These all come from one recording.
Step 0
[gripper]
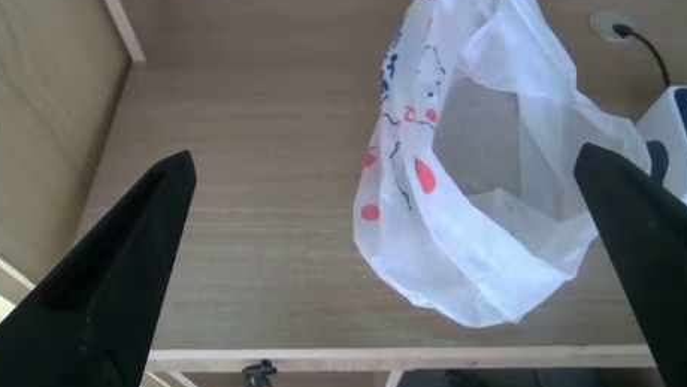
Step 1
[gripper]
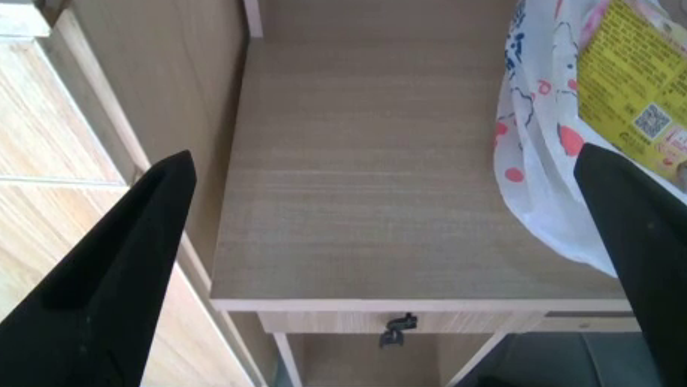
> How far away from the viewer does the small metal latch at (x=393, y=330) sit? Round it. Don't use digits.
forty-seven centimetres
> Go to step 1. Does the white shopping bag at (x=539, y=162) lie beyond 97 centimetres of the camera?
no
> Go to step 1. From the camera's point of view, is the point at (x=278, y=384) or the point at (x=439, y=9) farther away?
the point at (x=278, y=384)
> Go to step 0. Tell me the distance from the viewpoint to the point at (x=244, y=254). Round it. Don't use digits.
forty-four centimetres
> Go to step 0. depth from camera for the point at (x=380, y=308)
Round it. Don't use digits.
forty-two centimetres
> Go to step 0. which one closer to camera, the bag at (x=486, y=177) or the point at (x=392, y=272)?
the point at (x=392, y=272)
